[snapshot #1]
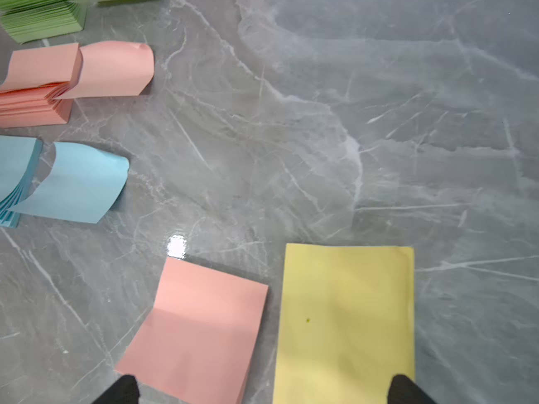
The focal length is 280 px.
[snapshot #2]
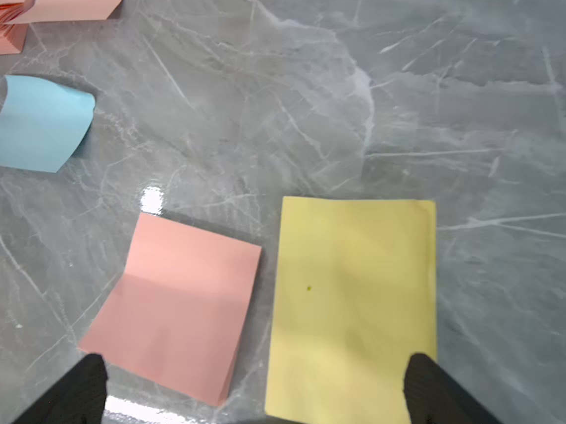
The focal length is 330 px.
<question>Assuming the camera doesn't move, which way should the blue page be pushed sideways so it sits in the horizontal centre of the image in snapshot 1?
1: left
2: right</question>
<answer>2</answer>
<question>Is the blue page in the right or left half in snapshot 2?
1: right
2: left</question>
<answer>2</answer>
